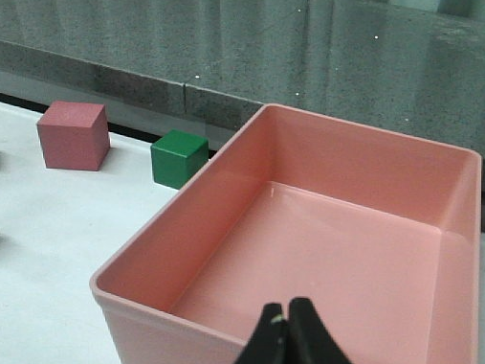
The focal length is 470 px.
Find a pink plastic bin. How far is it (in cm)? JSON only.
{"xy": [351, 216], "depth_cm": 54.3}
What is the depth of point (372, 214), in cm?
55.1
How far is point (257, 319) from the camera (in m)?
0.411
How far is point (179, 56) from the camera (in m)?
0.630
